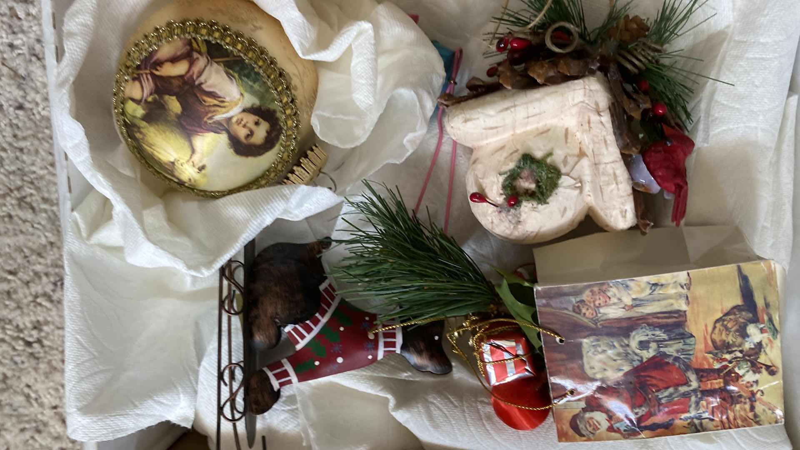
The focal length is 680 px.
Please compute the straight-line distance between the red cardinal figurine at pixel <671, 167> and the santa claus card at pixel <666, 351>.
6.6 centimeters
Camera-to-pixel <201, 116> range?
24.6 centimeters
How far from the brown dog figurine at pixel <319, 327> is the white birch house ornament at pixel <553, 143>?
12.5 centimeters
Let me know the depth of the white birch house ornament at pixel <553, 143>.
25.4 centimeters
the depth at the red cardinal figurine at pixel <671, 167>?
24.3 centimeters
Can you estimate how far pixel <720, 278> is from the artificial pine sprig at pixel <409, 263>?
11.3 centimeters
Estimate depth: the santa claus card.
24.5 centimeters
Which is further off, the brown dog figurine at pixel <319, 327> or pixel <663, 372>?
the brown dog figurine at pixel <319, 327>
